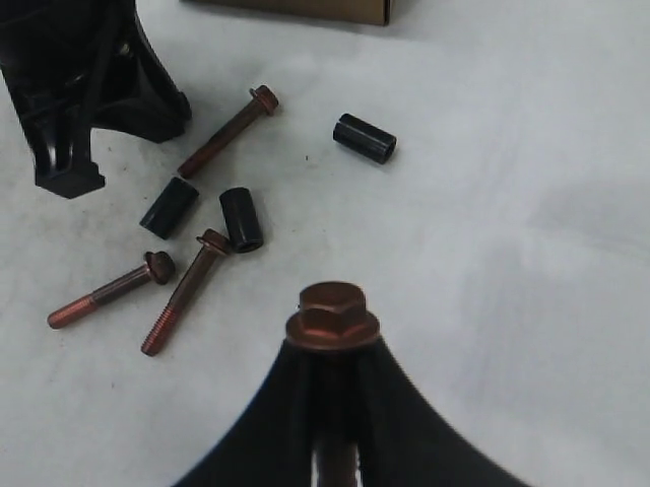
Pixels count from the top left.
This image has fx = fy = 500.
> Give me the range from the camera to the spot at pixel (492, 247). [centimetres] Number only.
26.4
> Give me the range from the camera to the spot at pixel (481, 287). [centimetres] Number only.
25.8
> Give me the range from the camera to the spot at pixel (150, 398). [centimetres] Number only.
26.7
